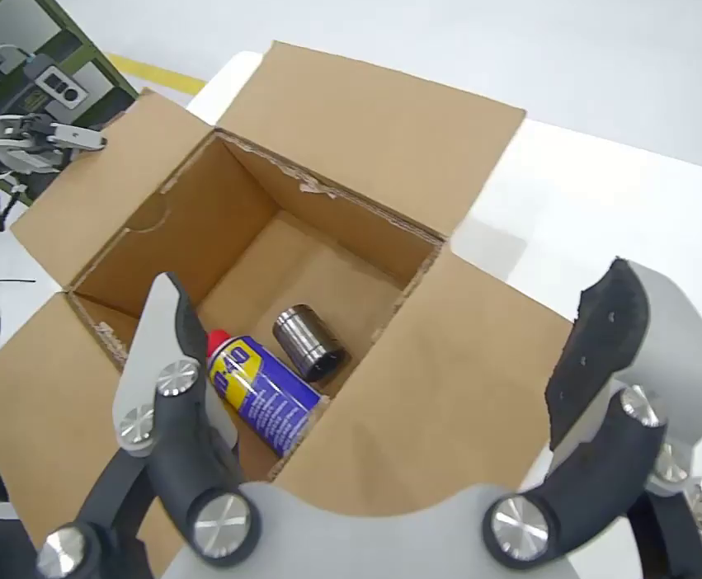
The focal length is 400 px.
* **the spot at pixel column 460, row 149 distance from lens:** 0.302 meters
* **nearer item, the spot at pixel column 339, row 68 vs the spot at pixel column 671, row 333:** the spot at pixel column 671, row 333
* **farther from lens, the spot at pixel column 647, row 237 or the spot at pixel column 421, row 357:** the spot at pixel column 647, row 237
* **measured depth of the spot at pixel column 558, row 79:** 1.269 meters
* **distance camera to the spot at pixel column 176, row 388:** 0.088 meters
